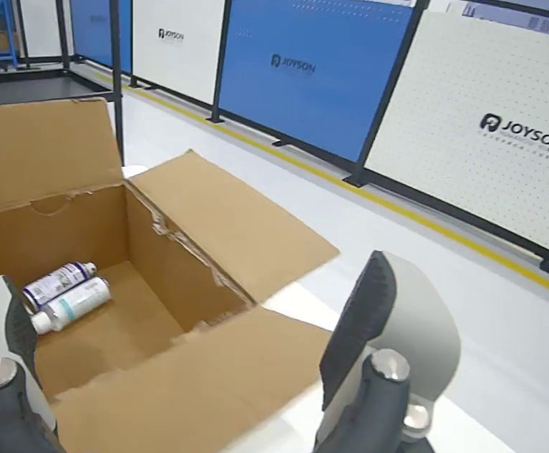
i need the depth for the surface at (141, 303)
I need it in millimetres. The depth is 476 mm.
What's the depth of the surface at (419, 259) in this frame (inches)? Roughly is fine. Its depth is about 76 in.
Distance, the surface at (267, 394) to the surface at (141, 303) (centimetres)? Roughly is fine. Estimated: 32 cm.
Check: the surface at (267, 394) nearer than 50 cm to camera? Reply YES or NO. YES
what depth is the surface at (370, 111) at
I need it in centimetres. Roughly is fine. Roughly 251 cm.
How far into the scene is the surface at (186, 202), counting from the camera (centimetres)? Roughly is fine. 43 cm from the camera.
